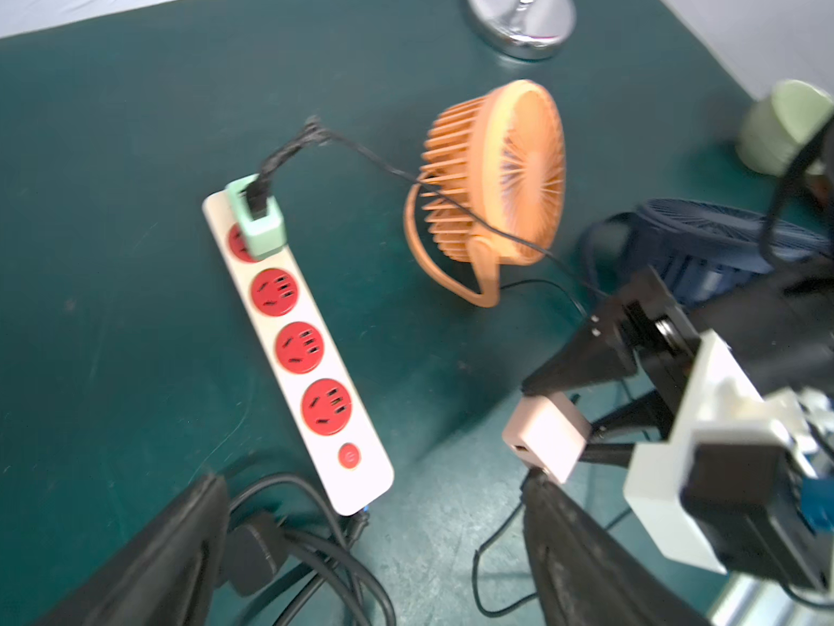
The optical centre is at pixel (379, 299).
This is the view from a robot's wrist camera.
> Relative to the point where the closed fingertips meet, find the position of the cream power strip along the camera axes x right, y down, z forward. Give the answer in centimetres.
-5.8, -1.7, 16.7
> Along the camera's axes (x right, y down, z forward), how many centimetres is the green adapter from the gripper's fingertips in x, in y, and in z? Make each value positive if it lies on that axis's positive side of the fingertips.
-7.6, -9.3, 14.3
